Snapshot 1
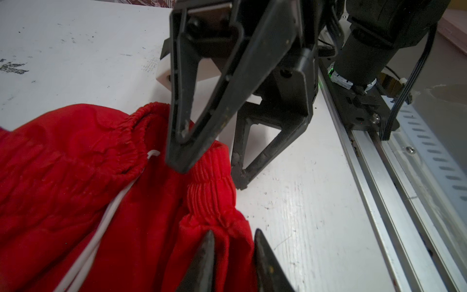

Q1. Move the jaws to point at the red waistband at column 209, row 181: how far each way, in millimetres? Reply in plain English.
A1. To face the red waistband at column 209, row 181 head-on, the hand should translate 13 millimetres left and 20 millimetres up.

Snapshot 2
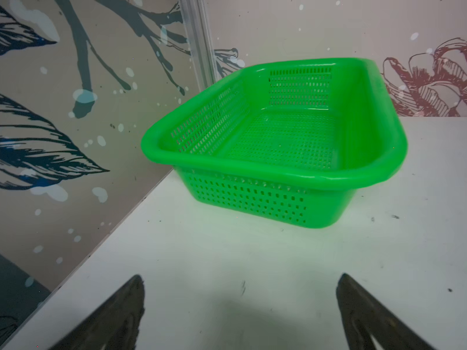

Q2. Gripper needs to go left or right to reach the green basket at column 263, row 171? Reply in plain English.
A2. Aligning the TCP with the green basket at column 263, row 171 requires a shift to the right.

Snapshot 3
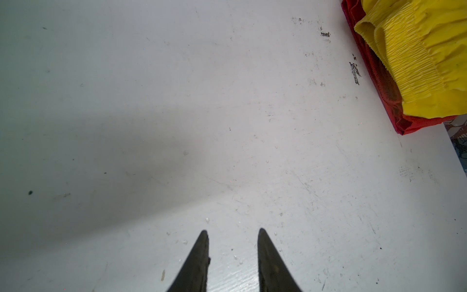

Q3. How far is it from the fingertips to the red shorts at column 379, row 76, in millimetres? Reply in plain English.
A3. The straight-line distance between the gripper tips and the red shorts at column 379, row 76 is 418 millimetres.

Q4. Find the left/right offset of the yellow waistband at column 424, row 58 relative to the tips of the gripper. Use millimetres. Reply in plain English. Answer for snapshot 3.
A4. The lateral shift required before the jaws line up with the yellow waistband at column 424, row 58 is 318 millimetres right.

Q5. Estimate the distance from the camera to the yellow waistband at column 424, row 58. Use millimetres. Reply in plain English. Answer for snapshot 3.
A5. The z-distance from the camera to the yellow waistband at column 424, row 58 is 267 millimetres.

